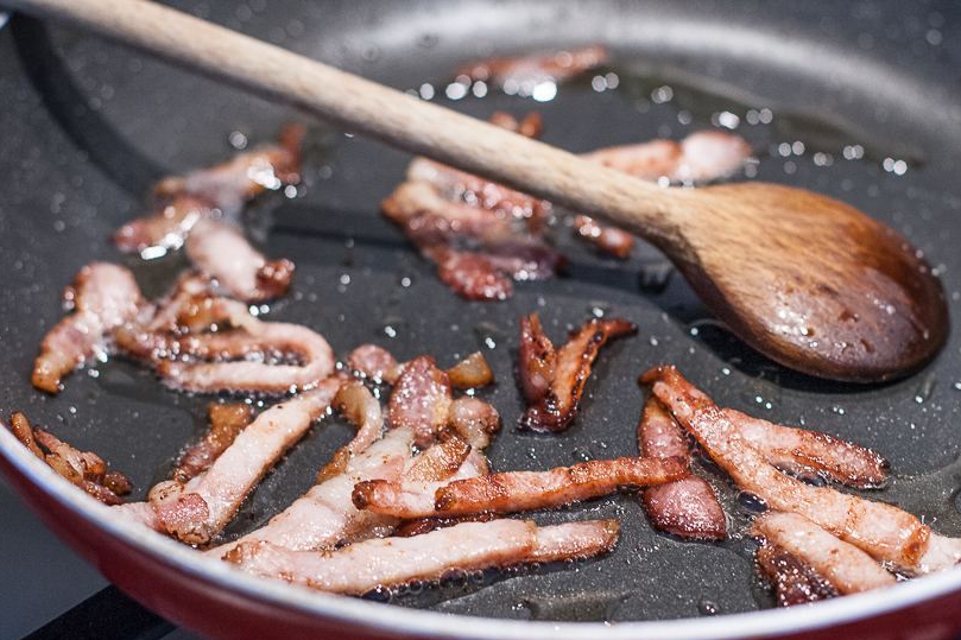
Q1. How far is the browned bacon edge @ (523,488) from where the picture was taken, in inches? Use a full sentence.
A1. The browned bacon edge @ (523,488) lies at roughly 10.0in from the camera.

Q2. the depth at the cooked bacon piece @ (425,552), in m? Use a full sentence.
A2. Seen from the camera, the cooked bacon piece @ (425,552) lies at a depth of 0.243m.

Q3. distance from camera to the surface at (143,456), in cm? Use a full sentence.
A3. The surface at (143,456) lies at roughly 27.5cm from the camera.

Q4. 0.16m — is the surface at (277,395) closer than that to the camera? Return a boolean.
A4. False

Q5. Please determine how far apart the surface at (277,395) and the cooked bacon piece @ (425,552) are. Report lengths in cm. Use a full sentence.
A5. The segment joining the surface at (277,395) and the cooked bacon piece @ (425,552) has a length of 6.3cm.

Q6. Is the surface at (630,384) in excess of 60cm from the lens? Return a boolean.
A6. False

